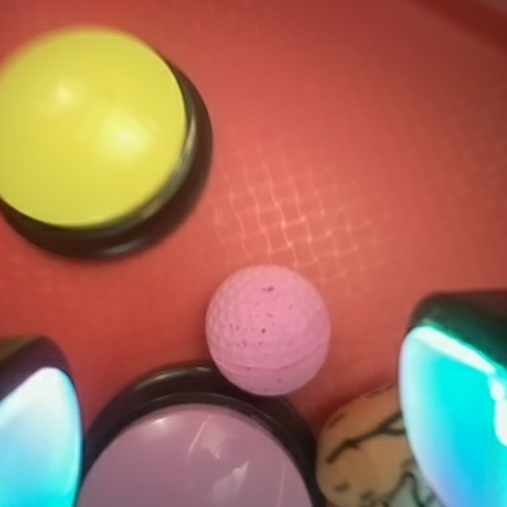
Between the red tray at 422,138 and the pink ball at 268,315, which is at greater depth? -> I'd go with the red tray.
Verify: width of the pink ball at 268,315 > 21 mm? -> yes
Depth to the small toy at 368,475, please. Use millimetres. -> 126 mm, roughly.
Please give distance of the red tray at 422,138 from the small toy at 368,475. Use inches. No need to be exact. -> Somewhere around 5 in.
